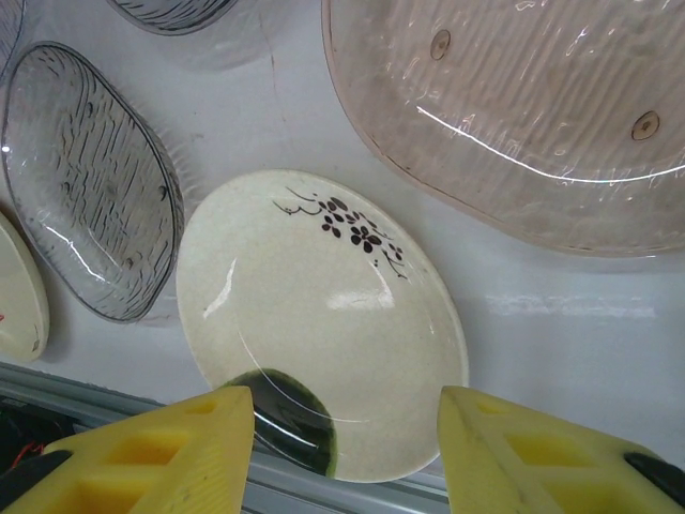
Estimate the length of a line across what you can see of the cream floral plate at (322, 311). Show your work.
Actual size ≈ 15.1 cm
Edge pixels: (214, 192), (432, 461)
Size in pixels = √((432 − 214)² + (461 − 192)²) = 346 px
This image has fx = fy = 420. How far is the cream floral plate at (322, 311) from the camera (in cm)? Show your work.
Distance from the camera = focal length × actual size / size in pixels = 420 × 15.1 / 346 = 18.3 cm
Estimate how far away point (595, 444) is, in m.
0.07
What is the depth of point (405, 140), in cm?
15.4
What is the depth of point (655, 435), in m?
0.14
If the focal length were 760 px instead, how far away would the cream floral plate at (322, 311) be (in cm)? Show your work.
Distance from the camera = focal length × actual size / size in pixels = 760 × 15.1 / 346 = 33.2 cm
